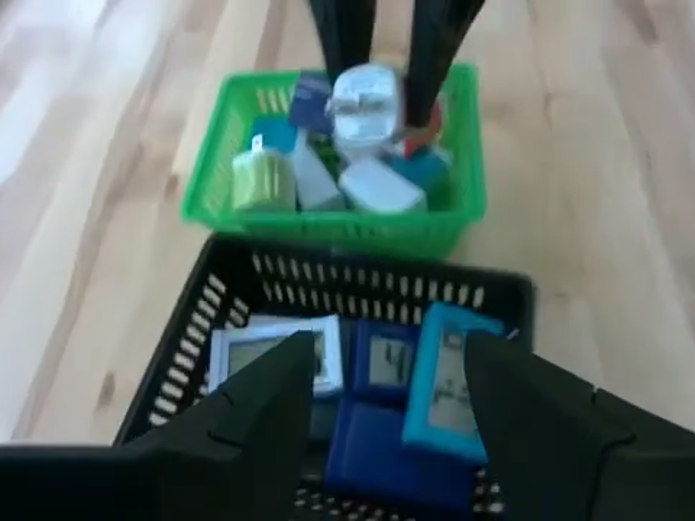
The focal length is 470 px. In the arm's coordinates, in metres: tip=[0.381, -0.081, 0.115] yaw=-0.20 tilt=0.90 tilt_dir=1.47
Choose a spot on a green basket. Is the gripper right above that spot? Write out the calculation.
Green basket: pixel (414, 233)
Spot straight below the gripper: (404, 430)
Gap right in the image ≈ 0.011 m
Gap up in the image ≈ 0.094 m
Image right, in the arm's axes = (cos(yaw), sin(yaw)) = (cos(-0.20), sin(-0.20)) = (0.980, -0.199)
Image up, in the arm's axes = (-sin(yaw), cos(yaw)) = (0.199, 0.980)
Move = gap right · image right + gap up · image up = 0.011 · (0.980, -0.199) + 0.094 · (0.199, 0.980) = (0.029, 0.090) m
Goal = tip + move = (0.381, -0.081) + (0.029, 0.090) = (0.410, 0.009) m
Distance to move = √(0.029² + 0.090²) = 0.095 m
Lined up (within 0.02 m)? 0.095 ≥ 0.02, so no
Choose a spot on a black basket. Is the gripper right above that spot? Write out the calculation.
Black basket: pixel (267, 277)
Spot straight below the gripper: (404, 430)
Gap right in the image ≈ -0.066 m
Gap up in the image ≈ 0.081 m
Image right, in the arm's axes = (cos(yaw), sin(yaw)) = (cos(-0.20), sin(-0.20)) = (0.980, -0.199)
Image up, in the arm's axes = (-sin(yaw), cos(yaw)) = (0.199, 0.980)
Move = gap right · image right + gap up · image up = -0.066 · (0.980, -0.199) + 0.081 · (0.199, 0.980) = (-0.049, 0.093) m
Goal = tip + move = (0.381, -0.081) + (-0.049, 0.093) = (0.332, 0.012) m
Distance to move = √((-0.049)² + 0.093²) = 0.105 m
Lined up (within 0.02 m)? 0.105 ≥ 0.02, so no
